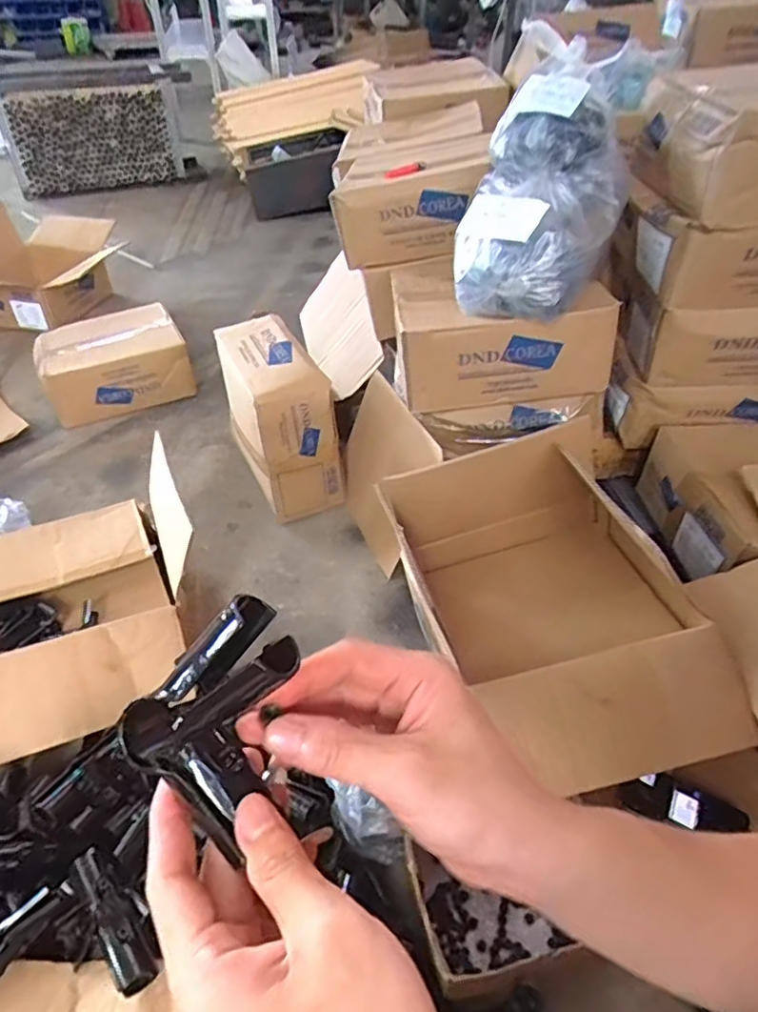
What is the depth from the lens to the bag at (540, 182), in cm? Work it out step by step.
Edges: (581, 41), (476, 317)
Real size across the view ≈ 43.6 cm
Size in pixels = √((581 - 476)² + (317 - 41)²) = 295 px
Focal length ≈ 610 px
Depth = focal length · real size / size in pixels = 610 · 43.6 / 295 = 90.2 cm
